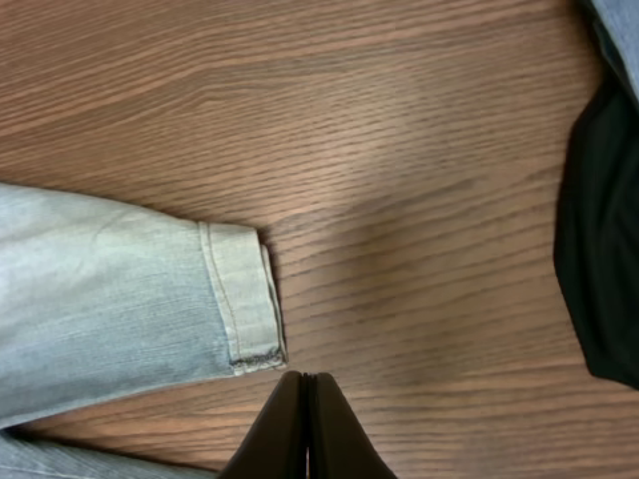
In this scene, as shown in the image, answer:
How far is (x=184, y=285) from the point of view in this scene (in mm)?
280

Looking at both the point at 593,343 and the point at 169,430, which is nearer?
the point at 593,343

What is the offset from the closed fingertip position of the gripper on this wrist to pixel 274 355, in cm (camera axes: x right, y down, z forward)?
(-2.6, 4.1, 18.5)

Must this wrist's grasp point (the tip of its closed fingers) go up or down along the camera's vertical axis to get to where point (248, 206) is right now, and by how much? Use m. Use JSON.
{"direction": "up", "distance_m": 0.055}

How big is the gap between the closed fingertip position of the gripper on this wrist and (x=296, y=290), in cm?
18.5

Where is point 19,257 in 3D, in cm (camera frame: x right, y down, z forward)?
(-20.2, 1.2, 28.2)

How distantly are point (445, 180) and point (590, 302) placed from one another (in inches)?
4.28

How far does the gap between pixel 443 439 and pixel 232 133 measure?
0.784ft

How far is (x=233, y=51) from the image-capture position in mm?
269

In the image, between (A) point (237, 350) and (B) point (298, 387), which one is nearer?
(B) point (298, 387)

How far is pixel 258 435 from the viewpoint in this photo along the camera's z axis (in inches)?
2.54

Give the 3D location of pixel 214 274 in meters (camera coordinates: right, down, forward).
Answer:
(-0.067, 0.023, 0.276)

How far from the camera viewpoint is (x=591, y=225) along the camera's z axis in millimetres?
244

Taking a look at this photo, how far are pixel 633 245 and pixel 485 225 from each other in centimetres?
7.7

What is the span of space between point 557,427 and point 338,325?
0.149 m

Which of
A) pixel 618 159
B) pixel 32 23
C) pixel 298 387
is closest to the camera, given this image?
pixel 298 387

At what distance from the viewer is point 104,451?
0.305 meters

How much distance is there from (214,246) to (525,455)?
237mm

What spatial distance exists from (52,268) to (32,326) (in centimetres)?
4.6

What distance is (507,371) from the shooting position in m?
0.272

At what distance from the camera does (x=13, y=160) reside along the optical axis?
11.39 inches

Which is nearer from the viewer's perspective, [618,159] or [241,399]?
[618,159]

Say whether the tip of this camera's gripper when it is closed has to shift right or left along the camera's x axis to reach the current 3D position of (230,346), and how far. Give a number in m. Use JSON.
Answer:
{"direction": "left", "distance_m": 0.055}

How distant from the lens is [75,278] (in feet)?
0.932

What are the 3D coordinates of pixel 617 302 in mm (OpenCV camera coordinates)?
(167, 35, 246)

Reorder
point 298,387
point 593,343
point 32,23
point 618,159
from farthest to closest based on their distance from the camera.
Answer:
point 32,23, point 593,343, point 618,159, point 298,387

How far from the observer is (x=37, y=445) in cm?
30.7
